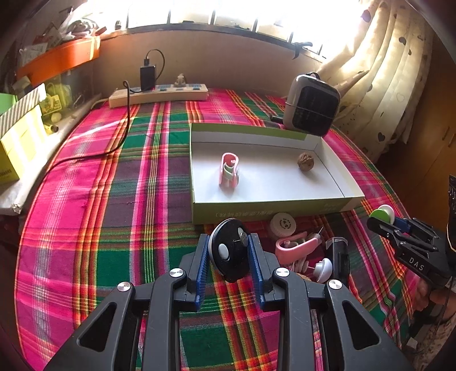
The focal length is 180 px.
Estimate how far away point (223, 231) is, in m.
0.108
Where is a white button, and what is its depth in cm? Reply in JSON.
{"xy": [224, 252], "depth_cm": 10.1}
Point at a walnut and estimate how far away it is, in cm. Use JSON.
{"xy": [304, 160], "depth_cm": 24.9}
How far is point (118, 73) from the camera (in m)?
0.383
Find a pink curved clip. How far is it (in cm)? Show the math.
Location: (228, 174)
Endpoints: (219, 170), (238, 170)
Apparent span = 238 - 219 = 19 px
Real span ≈ 2.2 cm
Distance = focal length * real span / apparent span = 180 * 2.2 / 19 = 20.8 cm
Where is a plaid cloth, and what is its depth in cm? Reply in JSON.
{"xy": [108, 221], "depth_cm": 15.5}
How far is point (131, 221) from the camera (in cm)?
16.1
